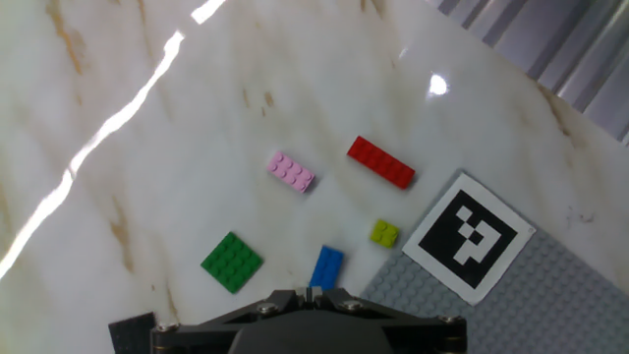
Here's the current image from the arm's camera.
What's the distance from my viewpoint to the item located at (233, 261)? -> Roughly 31.8 cm
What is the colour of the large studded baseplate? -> The studded baseplate is grey.
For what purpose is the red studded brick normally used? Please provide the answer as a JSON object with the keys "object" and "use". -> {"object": "red studded brick", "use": "building toy structures by interlocking with other bricks"}
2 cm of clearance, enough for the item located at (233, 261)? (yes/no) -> No
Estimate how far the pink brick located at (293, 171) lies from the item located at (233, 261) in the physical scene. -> Roughly 7.7 cm
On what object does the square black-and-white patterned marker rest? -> The marker rests on the studded baseplate.
